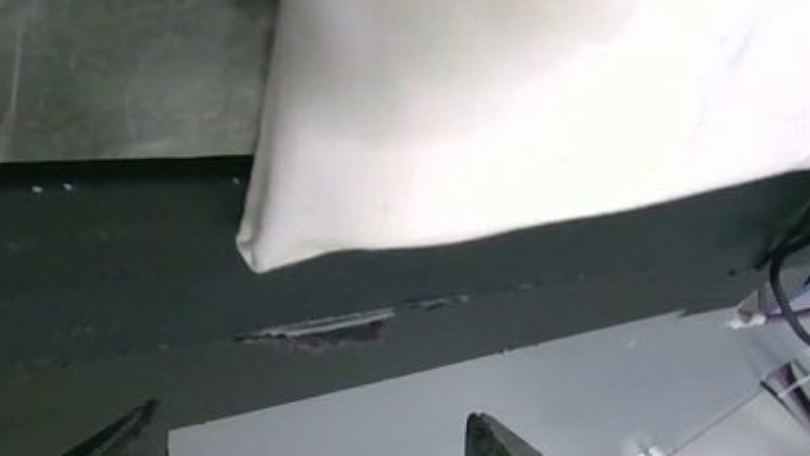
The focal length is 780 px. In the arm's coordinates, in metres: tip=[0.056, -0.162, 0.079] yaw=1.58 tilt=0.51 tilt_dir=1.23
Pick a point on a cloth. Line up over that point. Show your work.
Cloth: at (527, 40)
Where the gripper would land: (179, 170)
Error right in the picture ~ 0.082 m
Error up in the picture ~ 0.017 m
Picture right, in the arm's axes = (cos(yaw), sin(yaw)) = (cos(1.58), sin(1.58)) = (-0.009, 1.000)
Picture up, in the arm's axes = (-sin(yaw), cos(yaw)) = (-1.000, -0.009)
Move = error right * picture right + error up * picture up = 0.082 * (-0.009, 1.000) + 0.017 * (-1.000, -0.009) = (-0.018, 0.082) m
Goal = tip + move = (0.056, -0.162) + (-0.018, 0.082) = (0.038, -0.080) m
Distance to move = sqrt((-0.018)**2 + 0.082**2) = 0.084 m
Lined up to begin with (within 0.02 m)? 0.084 >= 0.02, so no
